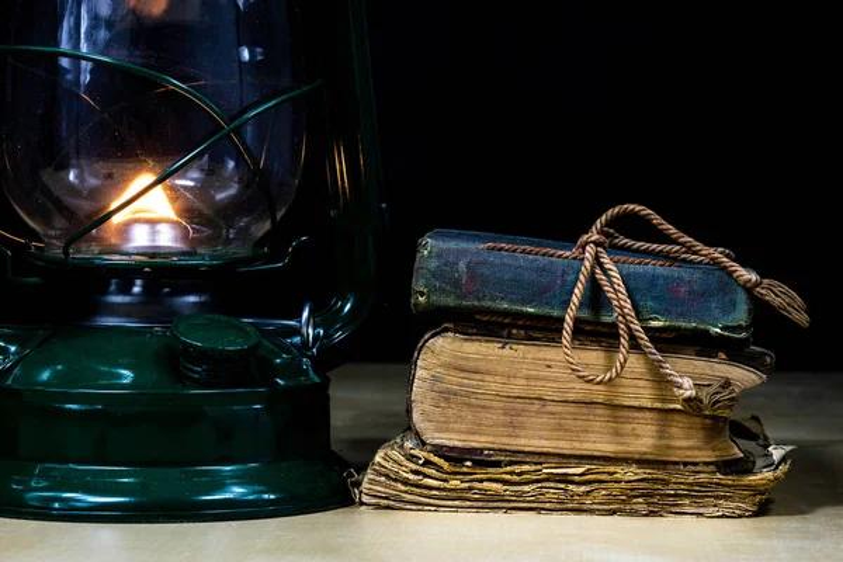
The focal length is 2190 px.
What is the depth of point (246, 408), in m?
0.892
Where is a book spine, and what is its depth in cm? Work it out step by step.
Location: (554, 284)
Endpoints: (413, 270), (750, 306)
Span in the image = sqrt((750 - 413)**2 + (306 - 270)**2) = 339 px
Actual span ~ 13.6 cm
Distance from the camera = focal length * actual span / span in the image = 2190 * 13.6 / 339 = 87.9 cm
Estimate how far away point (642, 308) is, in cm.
87.7
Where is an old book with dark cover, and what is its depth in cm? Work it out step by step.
Location: (565, 408)
Endpoints: (408, 391), (759, 382)
Span in the image = sqrt((759 - 408)**2 + (391 - 382)**2) = 351 px
Actual span ~ 14.2 cm
Distance from the camera = focal length * actual span / span in the image = 2190 * 14.2 / 351 = 88.6 cm
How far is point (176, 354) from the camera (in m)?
0.901
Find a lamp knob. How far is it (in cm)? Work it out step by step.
Location: (215, 347)
Endpoints: (170, 330), (253, 356)
Span in the image = sqrt((253 - 170)**2 + (356 - 330)**2) = 87 px
Actual span ~ 3.5 cm
Distance from the camera = focal length * actual span / span in the image = 2190 * 3.5 / 87 = 88.1 cm
